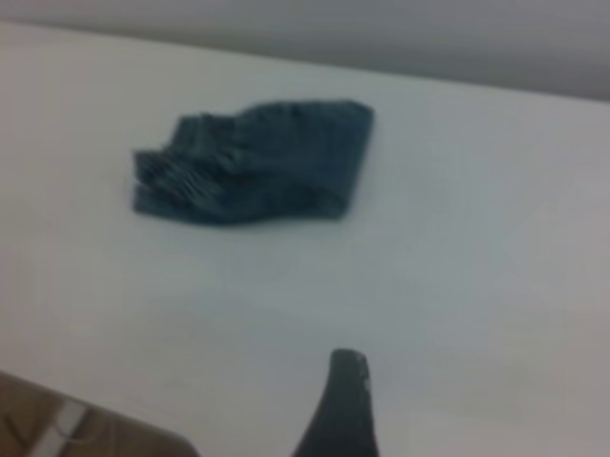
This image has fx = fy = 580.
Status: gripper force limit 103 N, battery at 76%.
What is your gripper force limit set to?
My gripper force limit is set to 103 N.
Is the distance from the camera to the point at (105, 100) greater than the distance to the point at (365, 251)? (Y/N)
Y
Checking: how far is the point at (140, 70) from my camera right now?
approx. 91.3 cm
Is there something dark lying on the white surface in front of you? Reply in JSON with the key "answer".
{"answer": "yes"}
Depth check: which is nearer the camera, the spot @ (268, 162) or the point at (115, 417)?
the point at (115, 417)
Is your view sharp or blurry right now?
The view is blurry, with soft edges on everything.
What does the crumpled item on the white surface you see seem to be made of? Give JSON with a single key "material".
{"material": "fabric"}
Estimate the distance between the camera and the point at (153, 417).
approx. 54.2 cm
